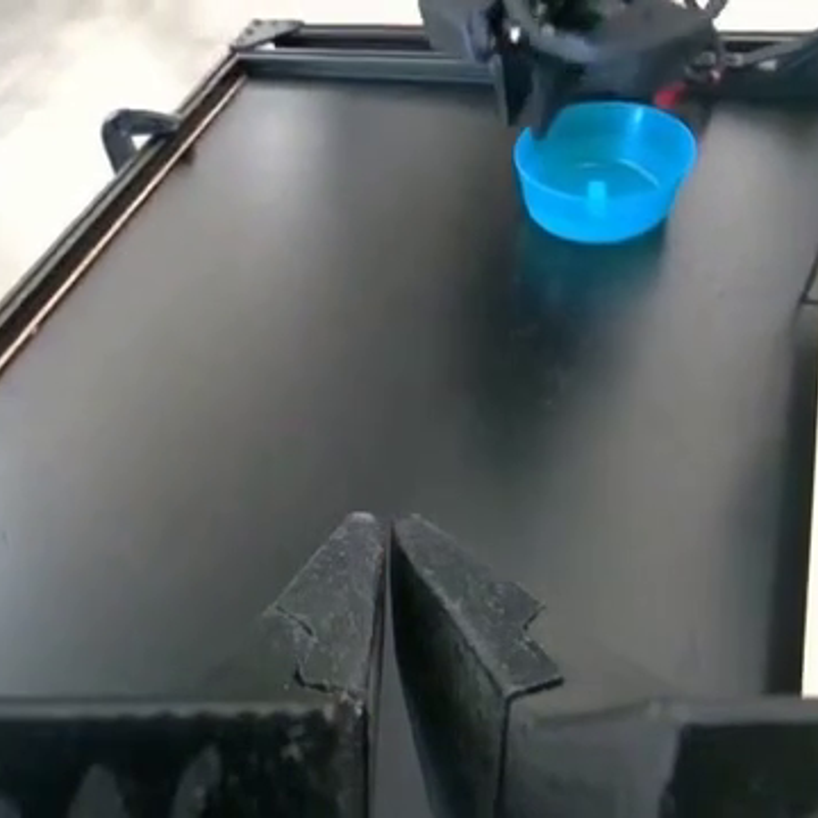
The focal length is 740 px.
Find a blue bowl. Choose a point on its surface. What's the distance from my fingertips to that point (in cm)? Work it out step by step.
Where the fingertips would meet: at (386, 546), depth ≈ 11.0 cm
Blue bowl: at (607, 167), depth ≈ 54.7 cm
Forward = object depth - fingertip depth = 54.7 - 11.0 = 43.7 cm
Right of the fingertips ≈ 20.7 cm
Down from the fingertips ≈ -20.6 cm
Total distance = √(forward² + right² + down²) = √(43.7² + 20.7² + (-20.6)²) = 52.6 cm
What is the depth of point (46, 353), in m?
0.56
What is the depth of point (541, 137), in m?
0.49
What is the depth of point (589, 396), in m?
0.44
